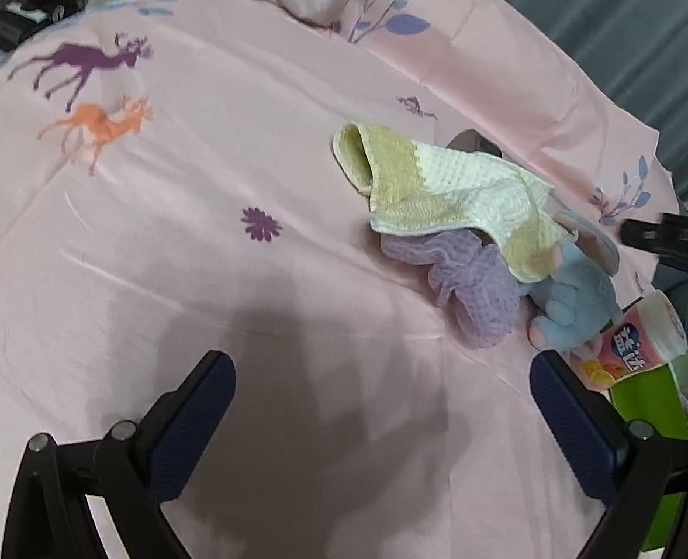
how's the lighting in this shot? it's fairly dim and soft, with a shadow falling across the sheet in front of the gripper.
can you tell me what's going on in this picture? a gripper with two dark fingers is over a pink patterned sheet, with a yellow and white cloth, a mesh puff, a soft toy and a small tub grouped off to the right.
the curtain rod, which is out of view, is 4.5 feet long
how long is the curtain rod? 4.5 feet
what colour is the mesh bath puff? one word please purple
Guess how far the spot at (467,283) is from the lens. 18.2 cm
